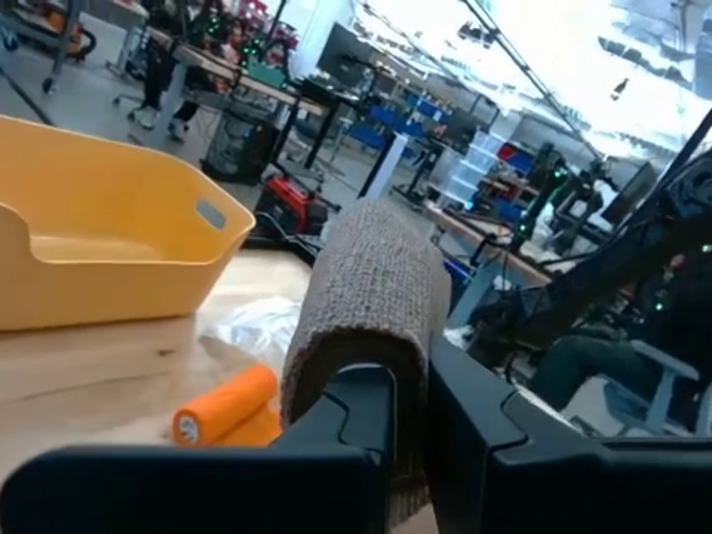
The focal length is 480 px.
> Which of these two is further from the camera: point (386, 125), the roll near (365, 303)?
Point (386, 125) is further.
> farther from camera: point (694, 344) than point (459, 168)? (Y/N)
N
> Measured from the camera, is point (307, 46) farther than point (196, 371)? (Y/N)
Y
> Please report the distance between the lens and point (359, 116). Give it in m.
Roughly 4.94 m from the viewpoint.
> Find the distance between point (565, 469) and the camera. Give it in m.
Around 0.04 m.
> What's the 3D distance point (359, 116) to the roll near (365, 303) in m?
Around 5.09 m, point to point.
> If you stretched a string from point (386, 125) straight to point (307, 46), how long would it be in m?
That's roughly 1.07 m.
